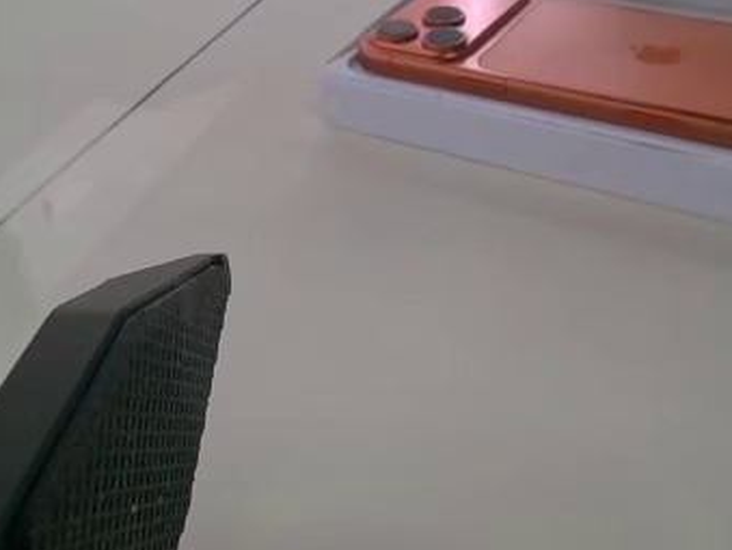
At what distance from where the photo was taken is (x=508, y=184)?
272 mm

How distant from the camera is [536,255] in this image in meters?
0.24

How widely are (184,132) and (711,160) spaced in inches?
7.41

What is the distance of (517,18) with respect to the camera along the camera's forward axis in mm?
301

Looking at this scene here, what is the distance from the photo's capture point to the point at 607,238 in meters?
0.25

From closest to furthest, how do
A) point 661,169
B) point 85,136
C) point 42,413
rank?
point 42,413
point 661,169
point 85,136

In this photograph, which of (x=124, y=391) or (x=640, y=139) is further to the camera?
(x=640, y=139)

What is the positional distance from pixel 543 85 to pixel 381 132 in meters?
0.06

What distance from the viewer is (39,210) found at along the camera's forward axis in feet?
0.98

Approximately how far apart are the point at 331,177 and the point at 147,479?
0.701 feet

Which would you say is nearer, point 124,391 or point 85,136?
point 124,391

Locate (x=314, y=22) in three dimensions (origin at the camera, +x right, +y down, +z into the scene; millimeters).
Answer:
(-23, -113, 376)

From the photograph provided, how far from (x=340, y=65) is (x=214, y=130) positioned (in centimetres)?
5.5

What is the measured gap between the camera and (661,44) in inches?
10.83

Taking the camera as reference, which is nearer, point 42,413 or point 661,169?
point 42,413

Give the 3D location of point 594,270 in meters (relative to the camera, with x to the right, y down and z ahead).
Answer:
(0.065, -0.001, 0.237)

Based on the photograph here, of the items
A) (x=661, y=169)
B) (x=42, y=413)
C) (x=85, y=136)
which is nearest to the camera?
(x=42, y=413)

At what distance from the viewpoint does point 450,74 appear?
279mm

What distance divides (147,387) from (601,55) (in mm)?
234

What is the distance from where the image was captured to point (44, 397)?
0.226 ft

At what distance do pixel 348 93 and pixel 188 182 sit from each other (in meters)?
0.06

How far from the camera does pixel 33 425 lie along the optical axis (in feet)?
0.22

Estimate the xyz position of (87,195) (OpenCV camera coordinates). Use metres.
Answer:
(-0.095, -0.028, 0.300)
